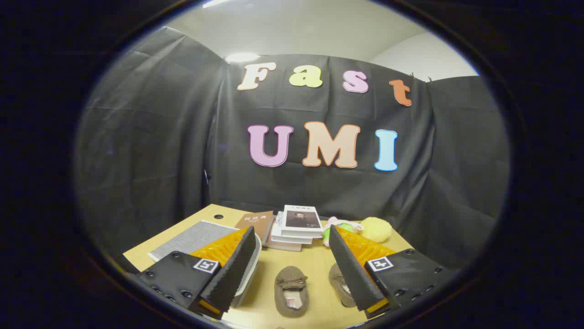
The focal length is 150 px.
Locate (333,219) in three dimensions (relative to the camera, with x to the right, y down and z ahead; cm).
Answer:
(17.6, 26.1, 64.6)

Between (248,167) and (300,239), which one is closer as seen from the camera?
(300,239)

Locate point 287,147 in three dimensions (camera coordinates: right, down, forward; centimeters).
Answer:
(-5.8, -17.5, 99.8)

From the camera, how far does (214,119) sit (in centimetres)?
106.3

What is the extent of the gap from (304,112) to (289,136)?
0.739 feet

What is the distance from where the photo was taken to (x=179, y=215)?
0.902 meters

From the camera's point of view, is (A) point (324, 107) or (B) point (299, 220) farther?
(A) point (324, 107)

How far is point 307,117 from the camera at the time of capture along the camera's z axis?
968mm

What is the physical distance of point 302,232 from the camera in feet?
1.720

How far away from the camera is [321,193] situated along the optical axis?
39.07 inches

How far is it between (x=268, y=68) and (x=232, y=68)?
400mm

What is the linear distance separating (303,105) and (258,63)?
0.693 metres

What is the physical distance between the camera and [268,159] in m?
1.025

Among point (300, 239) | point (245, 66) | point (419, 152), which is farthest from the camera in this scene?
point (245, 66)

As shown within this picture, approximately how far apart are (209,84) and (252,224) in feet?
4.291

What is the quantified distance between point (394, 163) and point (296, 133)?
736 mm

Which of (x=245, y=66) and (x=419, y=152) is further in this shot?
(x=245, y=66)

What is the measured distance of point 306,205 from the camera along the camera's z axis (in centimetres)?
101.3

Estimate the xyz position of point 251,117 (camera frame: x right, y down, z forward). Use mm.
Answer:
(-331, -453, 1015)

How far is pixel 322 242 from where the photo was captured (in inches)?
21.77

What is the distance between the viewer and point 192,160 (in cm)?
100.2

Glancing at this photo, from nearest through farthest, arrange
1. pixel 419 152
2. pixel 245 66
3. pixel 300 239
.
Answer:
pixel 300 239 < pixel 419 152 < pixel 245 66

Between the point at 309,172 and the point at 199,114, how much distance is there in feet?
3.412
